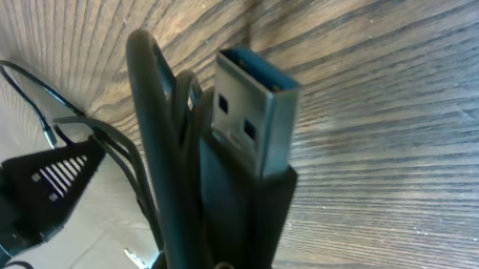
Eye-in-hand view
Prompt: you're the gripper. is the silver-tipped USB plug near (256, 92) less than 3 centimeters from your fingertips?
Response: No

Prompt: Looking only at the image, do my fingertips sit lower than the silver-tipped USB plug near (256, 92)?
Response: Yes

